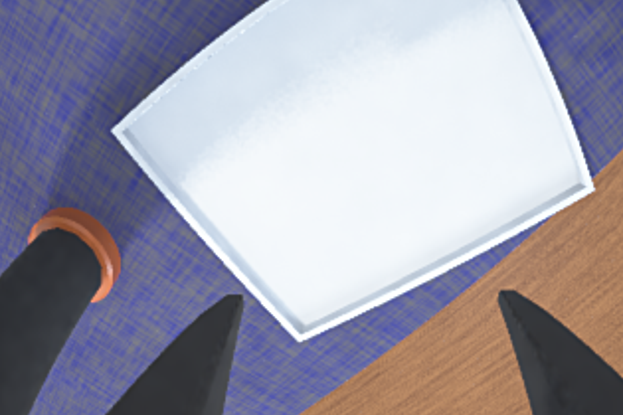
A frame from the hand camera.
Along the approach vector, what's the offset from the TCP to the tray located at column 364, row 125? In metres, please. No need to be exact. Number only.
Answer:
0.16
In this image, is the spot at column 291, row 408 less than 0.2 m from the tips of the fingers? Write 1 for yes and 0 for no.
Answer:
0
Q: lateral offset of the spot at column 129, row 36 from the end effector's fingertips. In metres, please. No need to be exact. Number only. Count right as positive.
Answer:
-0.16
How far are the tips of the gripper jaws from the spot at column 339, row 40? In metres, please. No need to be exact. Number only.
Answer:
0.18
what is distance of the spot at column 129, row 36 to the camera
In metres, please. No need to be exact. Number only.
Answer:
0.26
